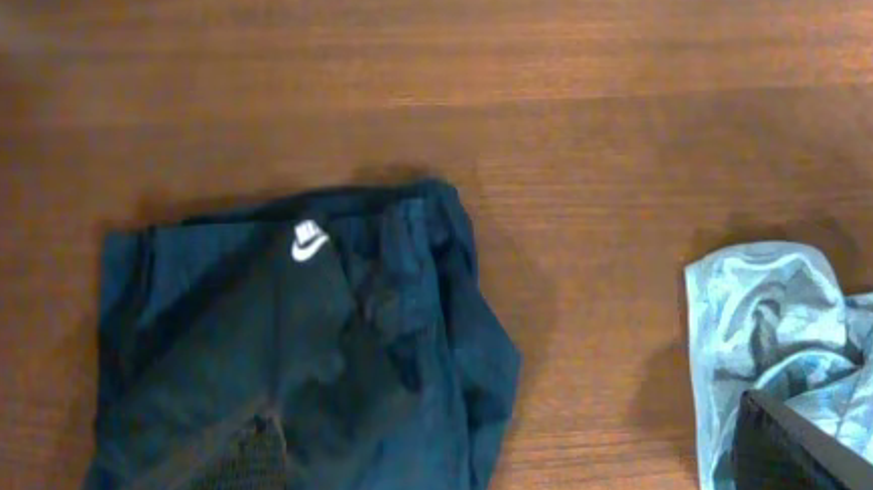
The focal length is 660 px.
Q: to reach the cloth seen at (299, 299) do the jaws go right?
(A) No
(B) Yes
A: A
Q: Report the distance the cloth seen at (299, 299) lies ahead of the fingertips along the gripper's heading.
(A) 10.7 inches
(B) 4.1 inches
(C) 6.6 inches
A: A
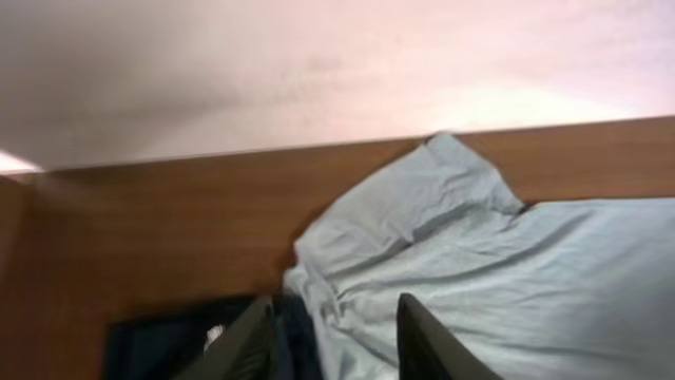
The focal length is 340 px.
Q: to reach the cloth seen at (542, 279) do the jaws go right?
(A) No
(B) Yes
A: B
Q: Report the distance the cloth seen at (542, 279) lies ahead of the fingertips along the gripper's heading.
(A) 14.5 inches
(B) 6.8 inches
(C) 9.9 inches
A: C
